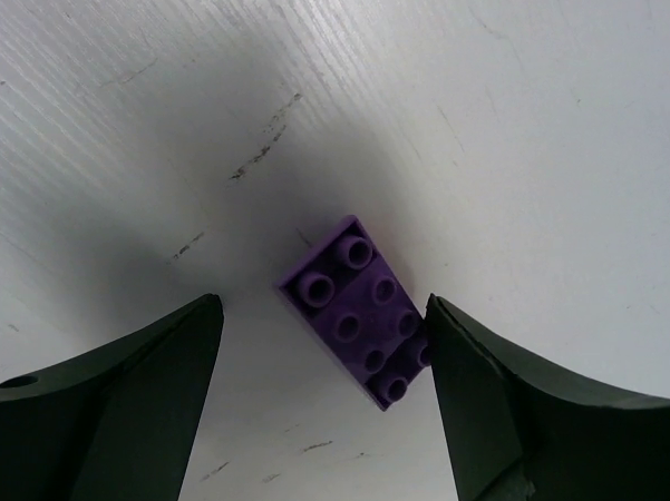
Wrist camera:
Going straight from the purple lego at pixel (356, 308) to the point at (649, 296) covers 144 mm.
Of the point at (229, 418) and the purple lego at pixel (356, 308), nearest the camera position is the purple lego at pixel (356, 308).
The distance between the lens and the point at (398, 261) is 158 mm.
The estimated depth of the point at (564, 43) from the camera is 137 mm.
